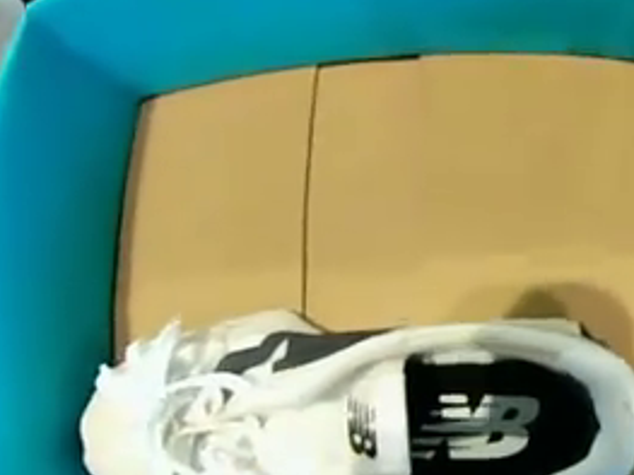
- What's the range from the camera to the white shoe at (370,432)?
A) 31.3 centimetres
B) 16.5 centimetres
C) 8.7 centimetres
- B)
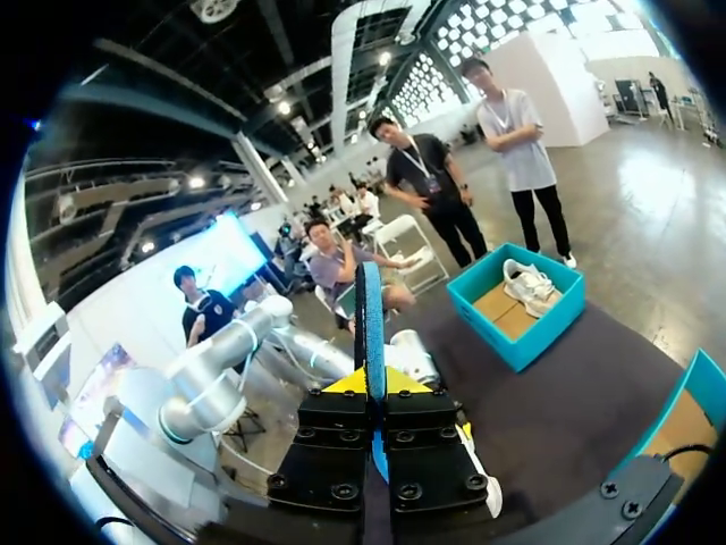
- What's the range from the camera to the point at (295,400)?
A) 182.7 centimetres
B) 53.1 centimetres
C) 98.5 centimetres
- A)
